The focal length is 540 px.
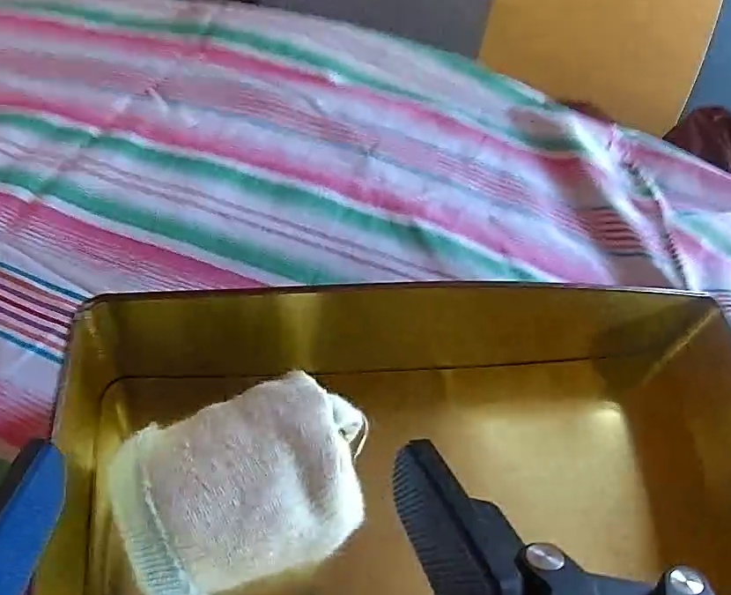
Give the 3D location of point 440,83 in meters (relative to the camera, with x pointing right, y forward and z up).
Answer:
(0.059, 0.360, 0.148)

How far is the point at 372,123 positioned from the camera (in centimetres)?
31.9

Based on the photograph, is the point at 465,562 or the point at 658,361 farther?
the point at 658,361

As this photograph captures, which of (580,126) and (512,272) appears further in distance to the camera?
(580,126)

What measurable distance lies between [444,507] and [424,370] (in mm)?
129

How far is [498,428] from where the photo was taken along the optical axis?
21.3cm

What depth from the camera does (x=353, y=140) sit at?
1.001 ft

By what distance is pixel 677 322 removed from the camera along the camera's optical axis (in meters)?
0.23

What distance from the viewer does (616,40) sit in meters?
0.74

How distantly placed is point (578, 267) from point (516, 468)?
0.428ft

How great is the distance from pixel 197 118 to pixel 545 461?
0.25 metres

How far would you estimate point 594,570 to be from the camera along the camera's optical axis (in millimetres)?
185

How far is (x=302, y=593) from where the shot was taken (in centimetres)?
15.7

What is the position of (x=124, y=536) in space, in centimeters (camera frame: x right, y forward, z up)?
(-6.2, 12.6, -6.6)

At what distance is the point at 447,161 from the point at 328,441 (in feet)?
0.70

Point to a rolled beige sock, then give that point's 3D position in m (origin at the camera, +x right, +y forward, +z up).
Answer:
(239,494), at (-0.031, 0.134, -0.053)

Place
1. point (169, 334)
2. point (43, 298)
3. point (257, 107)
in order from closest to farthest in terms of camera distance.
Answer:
point (169, 334)
point (43, 298)
point (257, 107)

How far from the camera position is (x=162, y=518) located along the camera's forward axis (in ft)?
0.42
